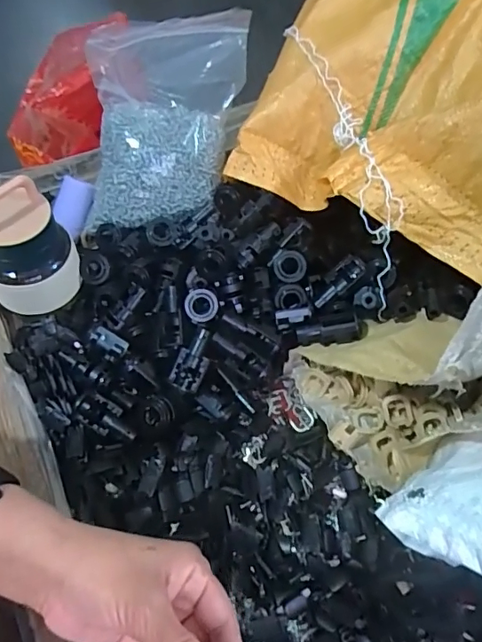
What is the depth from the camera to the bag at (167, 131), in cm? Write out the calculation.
Opposite edges: (171, 19), (169, 219)
True size across the view: about 18.7 cm
Size in pixels = sqrt((171 - 169)^2 + (219 - 19)^2) = 200 px
Focal length: about 500 px
Distance = focal length * true size / size in pixels = 500 * 18.7 / 200 = 46.8 cm
